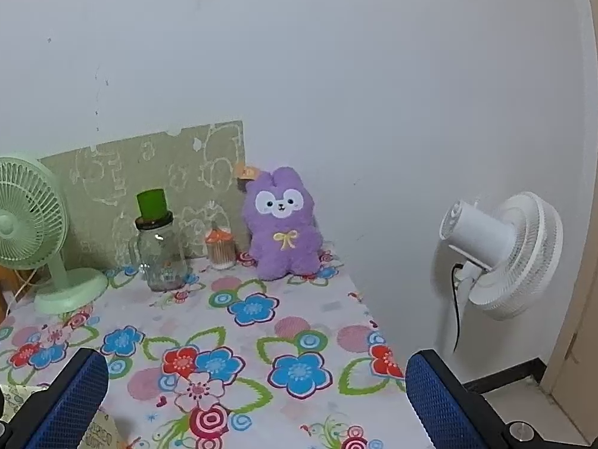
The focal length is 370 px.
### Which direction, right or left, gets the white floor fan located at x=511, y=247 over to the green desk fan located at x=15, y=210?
left

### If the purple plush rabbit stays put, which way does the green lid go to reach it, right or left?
right

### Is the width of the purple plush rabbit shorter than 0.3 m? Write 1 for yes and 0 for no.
1

